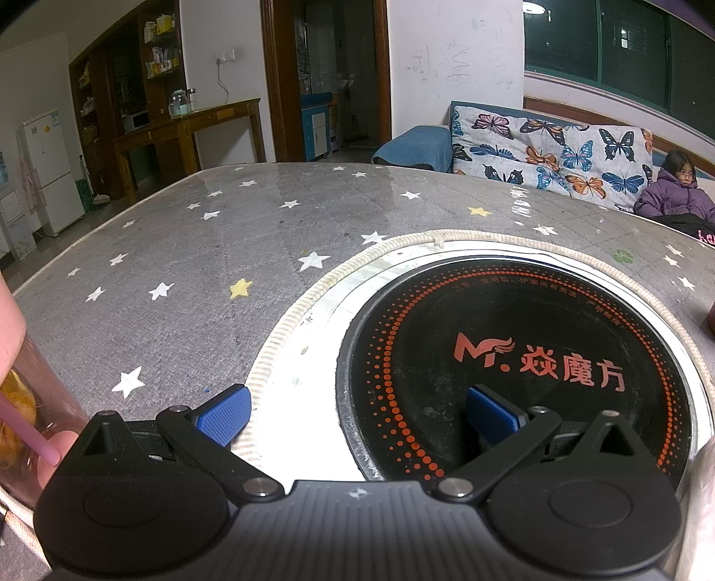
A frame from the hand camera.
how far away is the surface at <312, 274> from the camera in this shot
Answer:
~24cm.
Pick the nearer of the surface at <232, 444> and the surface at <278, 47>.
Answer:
The surface at <232, 444>.
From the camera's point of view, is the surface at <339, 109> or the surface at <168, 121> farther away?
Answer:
The surface at <339, 109>.
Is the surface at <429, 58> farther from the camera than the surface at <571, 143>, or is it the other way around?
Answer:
The surface at <429, 58>.
